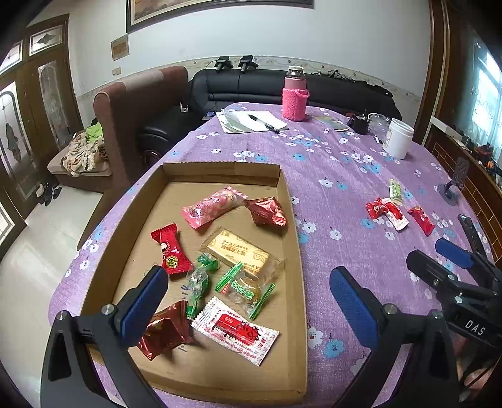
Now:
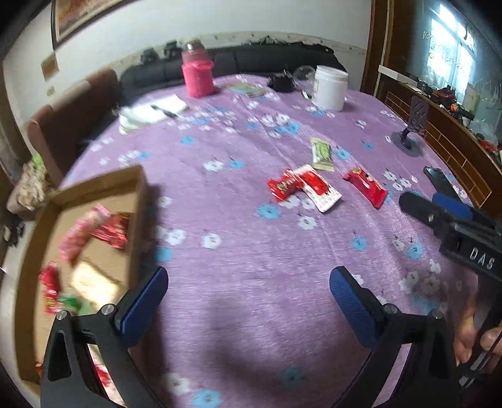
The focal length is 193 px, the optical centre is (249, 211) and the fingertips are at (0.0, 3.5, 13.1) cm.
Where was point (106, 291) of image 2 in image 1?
[258, 259]
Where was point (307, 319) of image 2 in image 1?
[393, 293]
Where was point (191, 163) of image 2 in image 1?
[307, 176]
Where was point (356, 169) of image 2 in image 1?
[417, 206]
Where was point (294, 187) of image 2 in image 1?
[382, 211]
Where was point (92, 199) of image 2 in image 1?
[212, 181]
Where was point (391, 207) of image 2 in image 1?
[435, 237]
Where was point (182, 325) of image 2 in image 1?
[319, 290]
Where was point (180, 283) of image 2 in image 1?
[317, 260]
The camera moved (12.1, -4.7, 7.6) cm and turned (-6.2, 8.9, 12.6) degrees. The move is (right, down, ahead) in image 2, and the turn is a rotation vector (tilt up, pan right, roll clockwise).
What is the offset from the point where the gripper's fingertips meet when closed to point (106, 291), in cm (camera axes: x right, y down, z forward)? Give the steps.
Match in image 1: (258, 259)
Lens distortion: too large to triangulate
Depth ~ 13.4 cm
Right of the camera ~ -13.6 cm
Down from the camera ~ 7.7 cm
From the fingertips = (right, down, depth) - fingertips = (-13.6, 7.7, 13.4) - (0.0, 3.5, 13.1) = (-13.6, 4.2, 0.3) cm
Between the fingers? no
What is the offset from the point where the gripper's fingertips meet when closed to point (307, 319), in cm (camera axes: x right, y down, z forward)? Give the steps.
Match in image 1: (393, 293)
Lens distortion: significant, but it mostly cancels in the depth
Without the rotation = (393, 293) rotated by (6.2, -8.9, -12.6) degrees = (358, 237)
Shift in y = 237 - 319 = -82 px
Pixels from centre = 237 - 211 = 26 px
Depth = (focal length * move down - pixels from centre * move ahead) / shift = (193 * (-4.7) - 26 * 7.6) / (-82) = (-907.1 - 197.6) / (-82) = -1104.7 / (-82) = 13.5 cm
Right of the camera ~ 4.8 cm
Down from the camera ~ 8.9 cm
From the fingertips = (right, down, depth) - fingertips = (4.8, 8.9, 13.5) - (0.0, 3.5, 13.1) = (4.8, 5.4, 0.4) cm
Between the fingers? no
